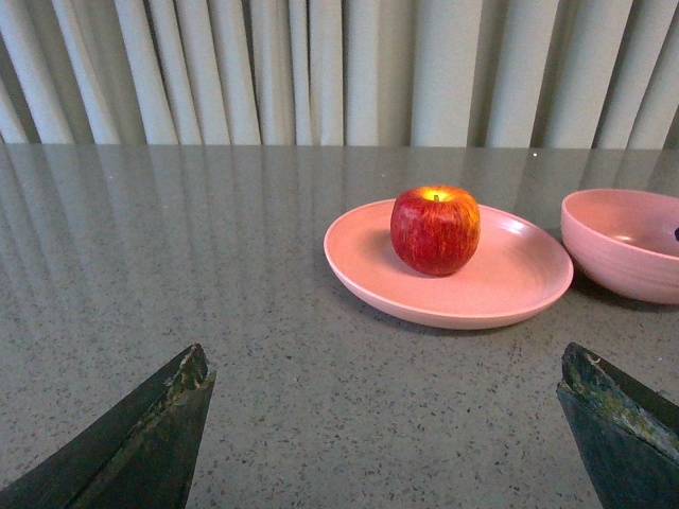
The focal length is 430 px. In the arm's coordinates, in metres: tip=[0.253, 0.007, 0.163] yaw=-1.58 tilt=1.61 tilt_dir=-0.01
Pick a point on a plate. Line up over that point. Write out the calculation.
Plate: at (517, 273)
Going straight down, the gripper lands: below the picture
Gap right in the picture ~ 0.140 m
Gap up in the picture ~ 0.224 m
Picture right, in the arm's axes = (cos(yaw), sin(yaw)) = (cos(-1.58), sin(-1.58)) = (-0.009, -1.000)
Picture up, in the arm's axes = (-sin(yaw), cos(yaw)) = (1.000, -0.009)
Move = gap right * picture right + gap up * picture up = 0.140 * (-0.009, -1.000) + 0.224 * (1.000, -0.009) = (0.223, -0.142) m
Target = tip + move = (0.253, 0.007) + (0.223, -0.142) = (0.476, -0.135) m
Distance to move = sqrt(0.223**2 + (-0.142)**2) = 0.264 m
Lined up before moving (within 0.02 m)? 0.264 >= 0.02, so no
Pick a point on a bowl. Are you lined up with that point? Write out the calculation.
Bowl: at (640, 264)
Going straight down, the gripper lands: below the picture
Gap right in the picture ~ 0.193 m
Gap up in the picture ~ 0.168 m
Picture right, in the arm's axes = (cos(yaw), sin(yaw)) = (cos(-1.58), sin(-1.58)) = (-0.009, -1.000)
Picture up, in the arm's axes = (-sin(yaw), cos(yaw)) = (1.000, -0.009)
Move = gap right * picture right + gap up * picture up = 0.193 * (-0.009, -1.000) + 0.168 * (1.000, -0.009) = (0.166, -0.195) m
Target = tip + move = (0.253, 0.007) + (0.166, -0.195) = (0.419, -0.188) m
Distance to move = sqrt(0.166**2 + (-0.195)**2) = 0.256 m
Lined up (within 0.02 m)? 0.256 >= 0.02, so no
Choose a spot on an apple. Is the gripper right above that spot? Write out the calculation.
Apple: at (435, 217)
Going straight down, the gripper lands: below the picture
Gap right in the picture ~ 0.062 m
Gap up in the picture ~ 0.209 m
Picture right, in the arm's axes = (cos(yaw), sin(yaw)) = (cos(-1.58), sin(-1.58)) = (-0.009, -1.000)
Picture up, in the arm's axes = (-sin(yaw), cos(yaw)) = (1.000, -0.009)
Move = gap right * picture right + gap up * picture up = 0.062 * (-0.009, -1.000) + 0.209 * (1.000, -0.009) = (0.208, -0.064) m
Target = tip + move = (0.253, 0.007) + (0.208, -0.064) = (0.461, -0.057) m
Distance to move = sqrt(0.208**2 + (-0.064)**2) = 0.218 m
Lined up (within 0.02 m)? 0.218 >= 0.02, so no
